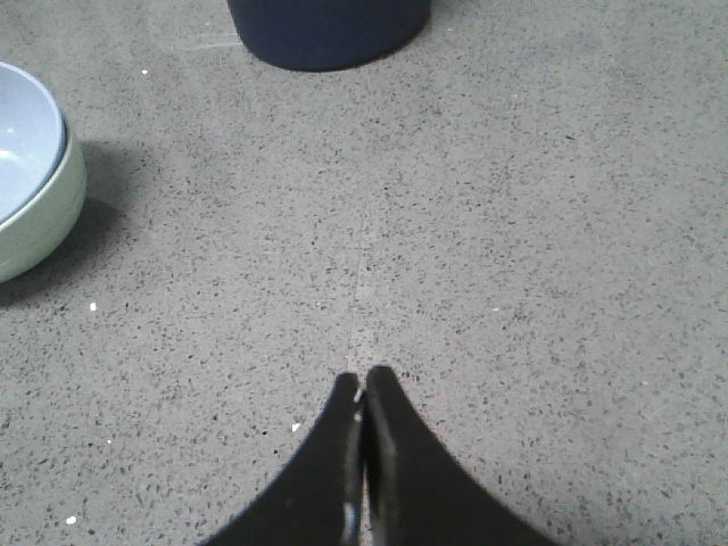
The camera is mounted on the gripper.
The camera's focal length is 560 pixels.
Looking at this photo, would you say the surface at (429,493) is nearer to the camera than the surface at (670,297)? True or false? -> True.
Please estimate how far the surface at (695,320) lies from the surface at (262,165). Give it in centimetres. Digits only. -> 25.8
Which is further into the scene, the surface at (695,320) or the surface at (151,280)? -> surface at (151,280)
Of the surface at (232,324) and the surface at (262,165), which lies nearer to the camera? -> surface at (232,324)
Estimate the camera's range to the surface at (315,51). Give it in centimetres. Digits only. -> 40.3
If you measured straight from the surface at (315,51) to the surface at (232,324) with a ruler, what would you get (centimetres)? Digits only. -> 21.6
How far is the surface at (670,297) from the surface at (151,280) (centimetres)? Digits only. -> 27.1
